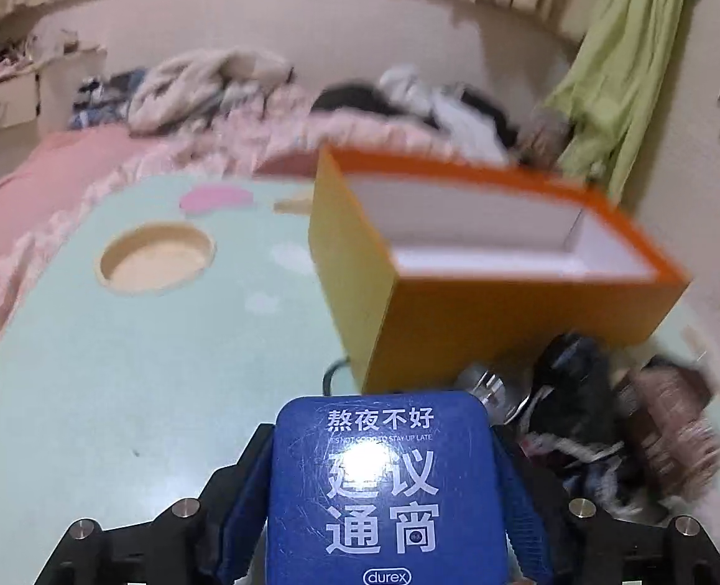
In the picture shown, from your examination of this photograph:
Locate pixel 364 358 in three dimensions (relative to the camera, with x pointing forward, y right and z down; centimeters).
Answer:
(15.1, 0.2, 2.6)

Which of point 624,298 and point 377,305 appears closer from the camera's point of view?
point 377,305

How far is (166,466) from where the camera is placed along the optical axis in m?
0.119

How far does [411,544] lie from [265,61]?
127.7cm

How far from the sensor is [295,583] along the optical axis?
0.074m

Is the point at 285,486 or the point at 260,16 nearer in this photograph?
the point at 285,486

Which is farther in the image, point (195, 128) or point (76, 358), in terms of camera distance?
point (195, 128)

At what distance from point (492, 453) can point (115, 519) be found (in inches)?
5.11

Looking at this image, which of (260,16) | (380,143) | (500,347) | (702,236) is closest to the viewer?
(500,347)

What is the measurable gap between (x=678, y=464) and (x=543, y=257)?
0.218m

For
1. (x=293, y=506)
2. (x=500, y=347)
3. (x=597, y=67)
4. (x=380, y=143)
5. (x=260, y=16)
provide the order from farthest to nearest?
(x=260, y=16)
(x=597, y=67)
(x=380, y=143)
(x=500, y=347)
(x=293, y=506)

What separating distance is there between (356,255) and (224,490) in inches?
4.09

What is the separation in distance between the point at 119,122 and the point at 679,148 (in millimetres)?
1703

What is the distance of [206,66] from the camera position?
0.942 metres

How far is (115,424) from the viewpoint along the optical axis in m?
0.126

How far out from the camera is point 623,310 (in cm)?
17.8

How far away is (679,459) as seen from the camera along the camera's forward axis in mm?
107

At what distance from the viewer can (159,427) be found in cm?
13.1

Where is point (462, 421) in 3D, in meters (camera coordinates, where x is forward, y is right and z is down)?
(0.106, 0.030, 0.038)

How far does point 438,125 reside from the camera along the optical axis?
1050 millimetres

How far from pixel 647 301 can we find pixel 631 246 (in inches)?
3.31

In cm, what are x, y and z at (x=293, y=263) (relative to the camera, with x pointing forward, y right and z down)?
(22.8, -4.0, -1.7)

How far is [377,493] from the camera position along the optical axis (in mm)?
92
